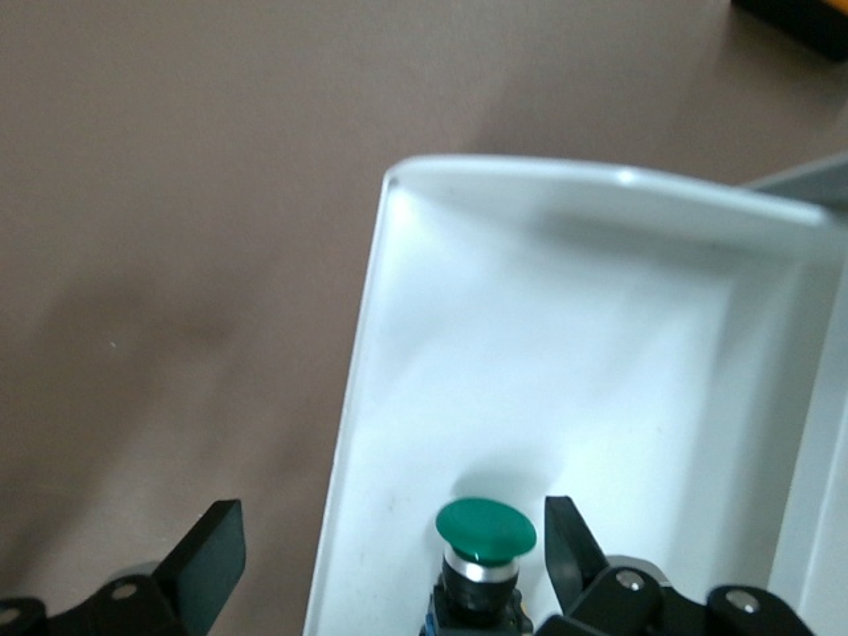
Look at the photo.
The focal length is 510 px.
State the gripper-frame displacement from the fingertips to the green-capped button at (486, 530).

To get to the green-capped button at (486, 530): 3 centimeters right, 2 centimeters down and 2 centimeters forward.

